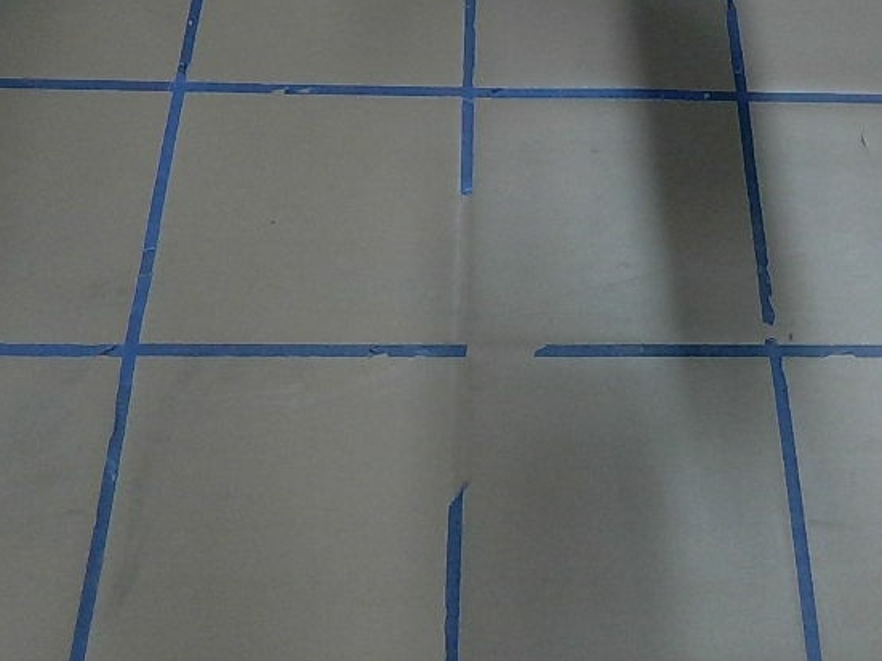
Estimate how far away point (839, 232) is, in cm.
91.6
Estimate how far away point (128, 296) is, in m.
0.86
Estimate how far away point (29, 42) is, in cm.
97.7
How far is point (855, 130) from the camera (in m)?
0.97
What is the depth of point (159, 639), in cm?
74.2
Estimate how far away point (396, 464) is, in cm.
80.8
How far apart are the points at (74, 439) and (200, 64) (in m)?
0.34
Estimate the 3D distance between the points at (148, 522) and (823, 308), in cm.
52.6
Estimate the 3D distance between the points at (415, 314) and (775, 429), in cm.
28.7
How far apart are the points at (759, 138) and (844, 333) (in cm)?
18.4
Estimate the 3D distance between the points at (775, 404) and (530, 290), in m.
0.21
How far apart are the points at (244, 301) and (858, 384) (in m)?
0.48
